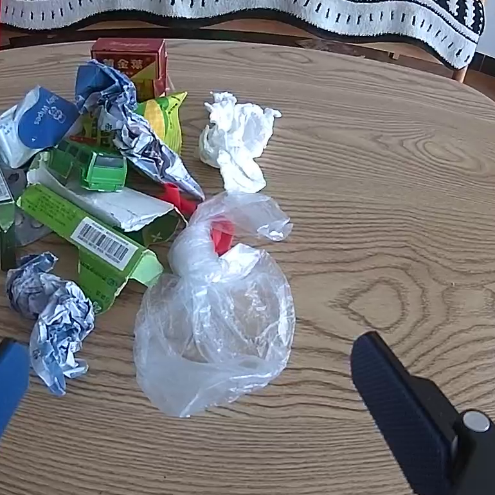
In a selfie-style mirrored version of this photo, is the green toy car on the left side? no
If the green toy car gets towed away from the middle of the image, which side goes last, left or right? right
